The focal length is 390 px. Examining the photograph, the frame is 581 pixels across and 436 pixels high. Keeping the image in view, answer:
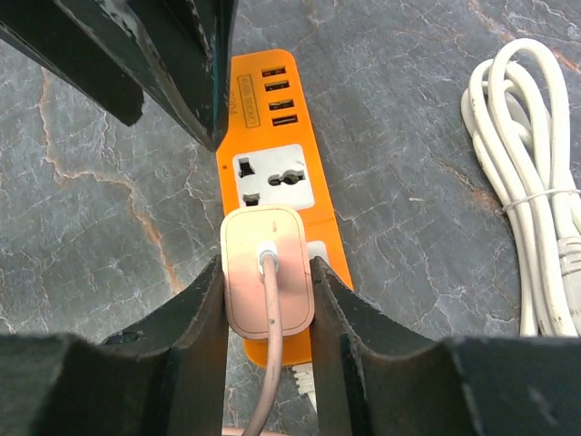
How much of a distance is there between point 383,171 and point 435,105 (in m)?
0.06

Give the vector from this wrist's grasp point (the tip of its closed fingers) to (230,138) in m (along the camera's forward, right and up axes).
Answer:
(0.042, -0.022, 0.056)

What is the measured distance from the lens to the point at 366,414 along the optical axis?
6.4 cm

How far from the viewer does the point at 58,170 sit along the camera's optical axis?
22.2 centimetres

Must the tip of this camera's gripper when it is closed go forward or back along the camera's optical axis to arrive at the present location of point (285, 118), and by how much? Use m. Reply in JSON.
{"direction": "forward", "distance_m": 0.046}

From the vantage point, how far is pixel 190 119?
0.451 feet

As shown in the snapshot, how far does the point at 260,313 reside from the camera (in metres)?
0.12

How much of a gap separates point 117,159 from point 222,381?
15.5 cm

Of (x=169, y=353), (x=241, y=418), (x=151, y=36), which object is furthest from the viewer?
(x=241, y=418)

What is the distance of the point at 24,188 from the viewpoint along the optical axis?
8.58 inches

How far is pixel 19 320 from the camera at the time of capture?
19.1 cm

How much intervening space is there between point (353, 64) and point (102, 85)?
0.15 meters

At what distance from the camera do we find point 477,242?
20.3 cm

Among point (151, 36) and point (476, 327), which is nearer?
point (151, 36)

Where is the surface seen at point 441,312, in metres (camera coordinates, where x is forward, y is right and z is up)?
(0.191, 0.072, -0.045)

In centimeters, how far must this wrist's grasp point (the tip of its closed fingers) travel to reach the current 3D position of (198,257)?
6.6

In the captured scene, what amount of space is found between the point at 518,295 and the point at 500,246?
2.5 cm

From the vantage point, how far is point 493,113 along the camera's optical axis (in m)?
0.20

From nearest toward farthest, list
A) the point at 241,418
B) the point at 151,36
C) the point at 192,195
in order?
the point at 151,36 < the point at 241,418 < the point at 192,195

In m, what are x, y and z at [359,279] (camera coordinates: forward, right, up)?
(0.197, 0.034, -0.030)

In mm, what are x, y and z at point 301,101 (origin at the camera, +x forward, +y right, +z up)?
(198, 6, 59)

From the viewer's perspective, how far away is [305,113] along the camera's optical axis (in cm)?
19.5

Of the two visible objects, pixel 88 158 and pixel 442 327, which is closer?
pixel 442 327

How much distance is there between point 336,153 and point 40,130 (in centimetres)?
17.9

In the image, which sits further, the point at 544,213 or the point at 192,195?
the point at 192,195

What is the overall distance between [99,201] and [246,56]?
11.3cm

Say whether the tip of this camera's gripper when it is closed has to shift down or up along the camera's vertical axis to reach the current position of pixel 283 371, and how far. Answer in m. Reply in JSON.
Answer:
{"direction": "down", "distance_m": 0.054}
